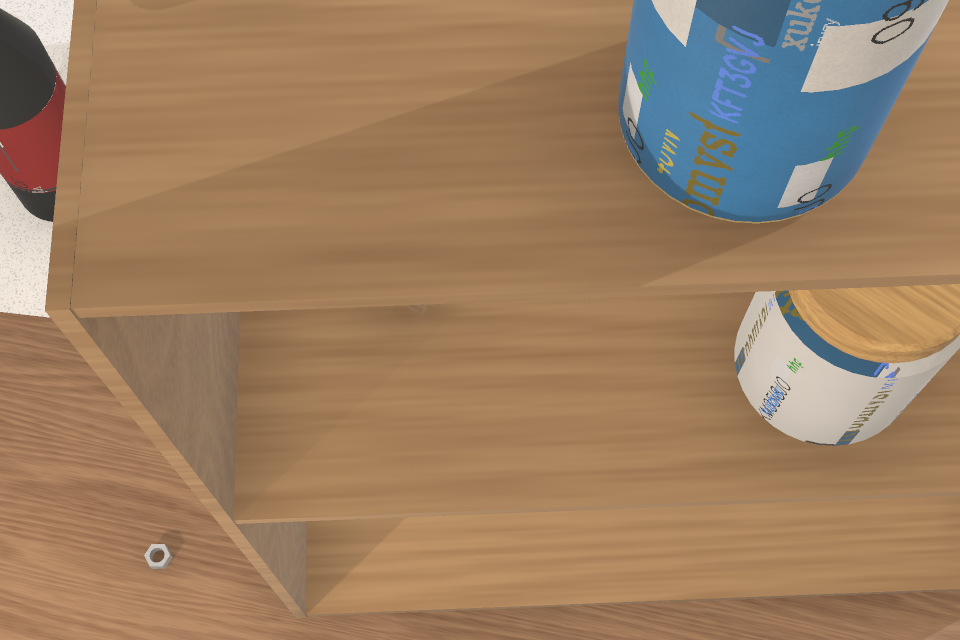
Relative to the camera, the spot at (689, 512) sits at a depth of 760 millimeters.
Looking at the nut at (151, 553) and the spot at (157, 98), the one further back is the nut at (151, 553).
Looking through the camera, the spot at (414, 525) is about 759 millimeters away.
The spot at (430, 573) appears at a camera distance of 748 millimeters.
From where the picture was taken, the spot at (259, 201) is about 340 millimeters away.
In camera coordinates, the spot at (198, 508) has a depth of 770 millimeters.
